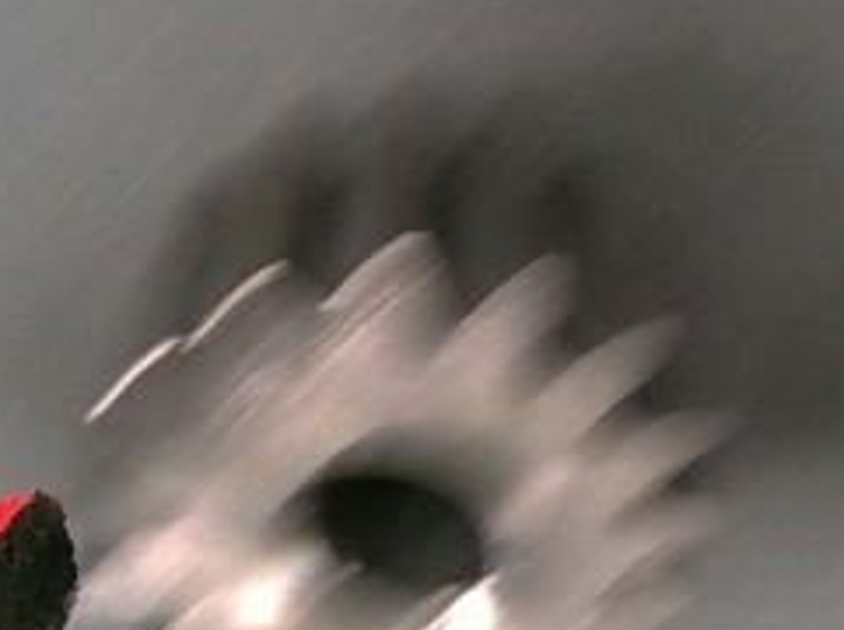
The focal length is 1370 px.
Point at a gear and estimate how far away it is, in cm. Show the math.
Location: (372, 561)
Edge pixels: (135, 462), (697, 540)
Size in pixels = √((697 - 135)² + (540 - 462)²) = 567 px
Actual size ≈ 4.9 cm
Distance = focal length × actual size / size in pixels = 1370 × 4.9 / 567 = 11.8 cm
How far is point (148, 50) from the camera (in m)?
0.095
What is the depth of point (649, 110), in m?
0.101
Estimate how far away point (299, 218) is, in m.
0.102
